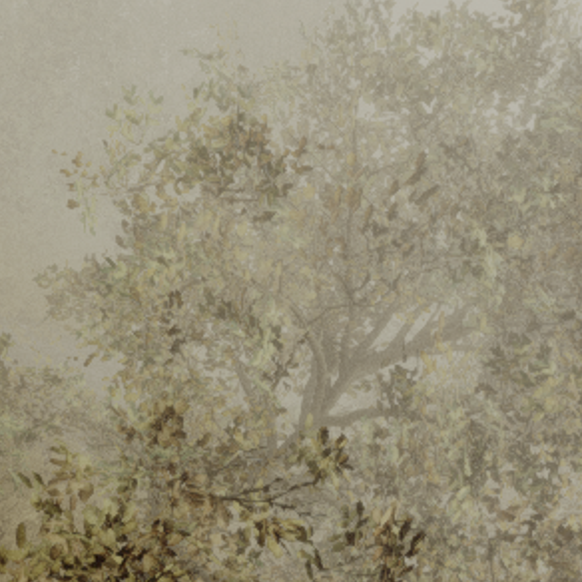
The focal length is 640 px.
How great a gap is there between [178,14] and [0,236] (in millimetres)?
10093

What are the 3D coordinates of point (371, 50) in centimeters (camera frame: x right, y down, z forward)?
(99, -292, 824)

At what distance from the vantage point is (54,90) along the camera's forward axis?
1930 centimetres

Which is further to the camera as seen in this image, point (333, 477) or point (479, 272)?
point (479, 272)

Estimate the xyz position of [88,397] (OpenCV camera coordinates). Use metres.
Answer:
(-3.34, 1.79, 10.32)

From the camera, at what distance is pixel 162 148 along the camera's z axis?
6997 millimetres

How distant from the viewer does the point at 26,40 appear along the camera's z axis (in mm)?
18299

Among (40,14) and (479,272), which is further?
(40,14)

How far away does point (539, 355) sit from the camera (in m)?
6.37

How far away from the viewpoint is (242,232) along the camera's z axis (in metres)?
7.65

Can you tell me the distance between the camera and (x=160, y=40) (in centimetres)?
2289

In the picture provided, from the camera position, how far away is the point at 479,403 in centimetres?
849

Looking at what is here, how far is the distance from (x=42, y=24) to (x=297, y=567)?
16326mm

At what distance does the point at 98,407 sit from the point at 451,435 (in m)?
6.33

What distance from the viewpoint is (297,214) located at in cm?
737

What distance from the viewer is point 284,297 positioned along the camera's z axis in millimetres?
7942

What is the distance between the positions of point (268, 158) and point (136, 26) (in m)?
20.3

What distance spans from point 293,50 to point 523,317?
1294 centimetres

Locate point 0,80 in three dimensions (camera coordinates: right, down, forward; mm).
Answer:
(-8246, -5859, 18624)

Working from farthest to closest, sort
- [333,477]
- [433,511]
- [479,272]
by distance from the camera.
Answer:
[479,272] > [433,511] > [333,477]

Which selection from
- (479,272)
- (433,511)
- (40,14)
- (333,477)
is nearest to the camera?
(333,477)

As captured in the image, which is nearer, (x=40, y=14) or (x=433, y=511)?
(x=433, y=511)

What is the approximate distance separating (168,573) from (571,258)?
4738 millimetres
